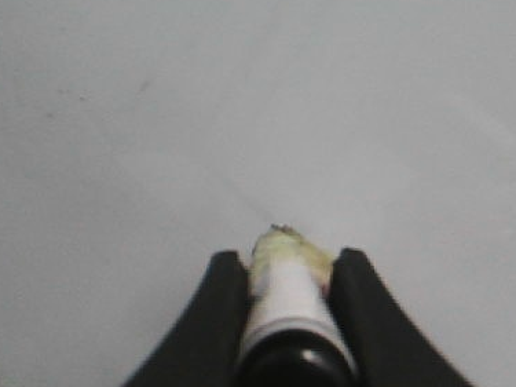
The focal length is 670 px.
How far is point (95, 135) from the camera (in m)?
0.267
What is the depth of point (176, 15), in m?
0.245
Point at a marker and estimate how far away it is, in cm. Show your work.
Pixel: (296, 368)
Endpoints: (242, 338), (347, 348)
Apparent size = √((347 - 242)² + (348 - 338)²) = 105 px
True size ≈ 1.3 cm
Distance = focal length × true size / apparent size = 670 × 1.3 / 105 = 8.3 cm
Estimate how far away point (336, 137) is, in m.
0.211
